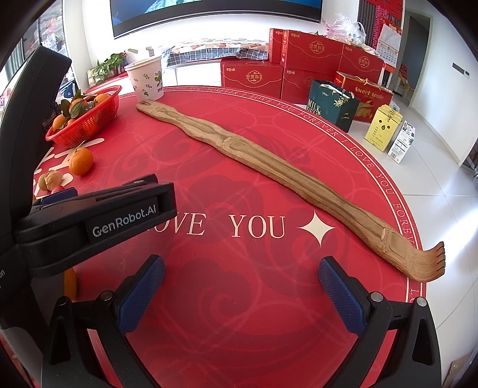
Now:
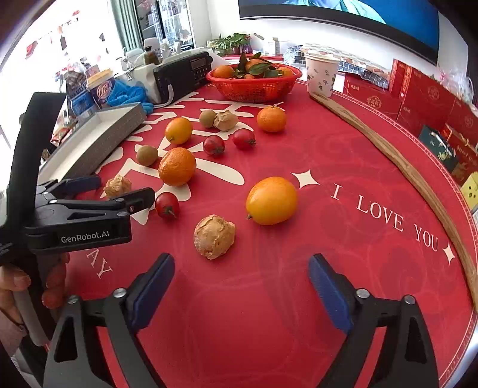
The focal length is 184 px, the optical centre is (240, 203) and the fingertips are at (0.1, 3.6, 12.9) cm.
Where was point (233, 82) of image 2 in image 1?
[61, 134]
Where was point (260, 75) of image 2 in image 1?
[79, 115]
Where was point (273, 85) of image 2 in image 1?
[91, 119]
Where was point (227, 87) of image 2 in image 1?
[59, 140]
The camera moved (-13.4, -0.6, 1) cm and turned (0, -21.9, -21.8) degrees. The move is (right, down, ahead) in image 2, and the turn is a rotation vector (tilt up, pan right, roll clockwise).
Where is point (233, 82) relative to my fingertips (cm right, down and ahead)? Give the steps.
Match in image 1: (61, 134)
Lens distortion: too large to triangulate
Estimated depth ≈ 22.9 cm
Right of the camera ≈ -1.1 cm
Down from the camera ≈ -17.8 cm
Offset = (right, down, depth) − fingertips = (-1.1, -17.8, 22.9) − (0.1, 3.6, 12.9) = (-1.2, -21.4, 10.0) cm
Between the fingers? no
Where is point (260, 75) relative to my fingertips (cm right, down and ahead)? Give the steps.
Match in image 1: (79, 115)
Lens distortion: too large to triangulate
Estimated depth ≈ 24.1 cm
Right of the camera ≈ 3.2 cm
Down from the camera ≈ -20.5 cm
Offset = (right, down, depth) − fingertips = (3.2, -20.5, 24.1) − (0.1, 3.6, 12.9) = (3.1, -24.1, 11.2) cm
Between the fingers? no
